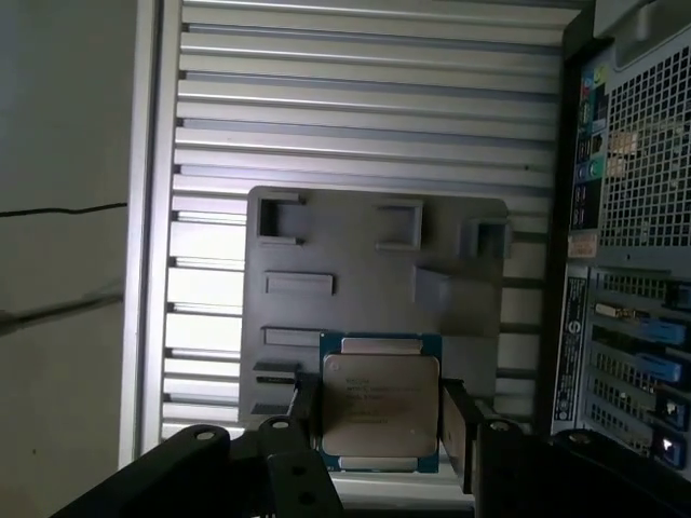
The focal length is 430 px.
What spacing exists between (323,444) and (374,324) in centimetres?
20.6

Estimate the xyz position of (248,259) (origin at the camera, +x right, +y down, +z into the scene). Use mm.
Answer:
(-82, -4, 358)

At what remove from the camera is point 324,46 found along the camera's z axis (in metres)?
0.36

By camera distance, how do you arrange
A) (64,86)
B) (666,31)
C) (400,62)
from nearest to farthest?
(666,31)
(400,62)
(64,86)

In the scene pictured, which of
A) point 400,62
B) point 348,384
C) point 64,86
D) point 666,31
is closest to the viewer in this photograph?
point 348,384

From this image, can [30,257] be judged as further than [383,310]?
Yes

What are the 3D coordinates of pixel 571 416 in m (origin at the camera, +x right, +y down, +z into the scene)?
(0.185, 0.125, 0.347)

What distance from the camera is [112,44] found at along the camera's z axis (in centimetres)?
118.4

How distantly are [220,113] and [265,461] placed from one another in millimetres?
325

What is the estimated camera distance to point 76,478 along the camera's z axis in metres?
1.24

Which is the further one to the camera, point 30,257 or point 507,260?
point 30,257

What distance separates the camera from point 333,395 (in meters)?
0.15

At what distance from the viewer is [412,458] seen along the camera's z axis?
0.516ft

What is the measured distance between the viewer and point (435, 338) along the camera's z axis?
16.5 centimetres

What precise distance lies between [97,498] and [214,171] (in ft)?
1.03

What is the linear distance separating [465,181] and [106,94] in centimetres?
121.2

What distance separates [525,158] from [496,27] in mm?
112

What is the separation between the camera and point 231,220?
36.4 centimetres

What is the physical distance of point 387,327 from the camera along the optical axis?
36.1 cm

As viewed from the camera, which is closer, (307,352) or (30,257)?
(307,352)

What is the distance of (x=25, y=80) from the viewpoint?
1.19 meters

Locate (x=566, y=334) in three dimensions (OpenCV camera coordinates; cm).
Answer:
(18.0, 5.7, 34.7)

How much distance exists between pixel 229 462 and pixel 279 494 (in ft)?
0.09
